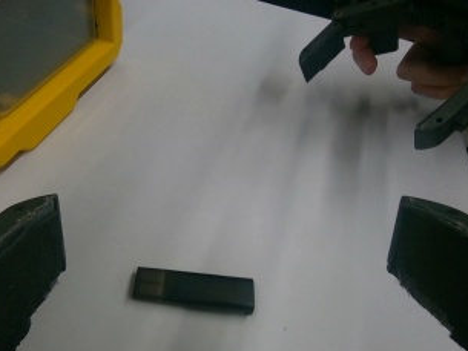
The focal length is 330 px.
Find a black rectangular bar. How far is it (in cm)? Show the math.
Pixel: (204, 291)
Opposite edges: (133, 284), (254, 297)
Size in pixels = sqrt((254 - 133)^2 + (297 - 284)^2) = 122 px
True size ≈ 6.1 cm
Distance from the camera = focal length * true size / size in pixels = 330 * 6.1 / 122 = 16.5 cm
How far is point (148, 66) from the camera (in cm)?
30.1
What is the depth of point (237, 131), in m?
0.261
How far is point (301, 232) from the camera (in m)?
0.208
